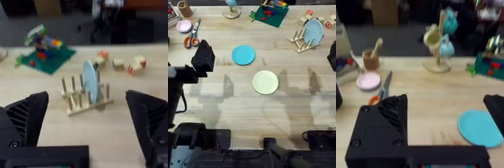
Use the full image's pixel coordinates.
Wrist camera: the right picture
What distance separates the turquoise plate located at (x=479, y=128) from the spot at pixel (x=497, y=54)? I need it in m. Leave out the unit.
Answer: 0.285
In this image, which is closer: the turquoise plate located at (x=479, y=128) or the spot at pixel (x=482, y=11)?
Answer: turquoise plate located at (x=479, y=128)
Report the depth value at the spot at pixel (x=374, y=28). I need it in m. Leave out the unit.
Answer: 3.121
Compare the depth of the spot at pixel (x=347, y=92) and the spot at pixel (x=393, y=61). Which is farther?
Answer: spot at pixel (x=393, y=61)
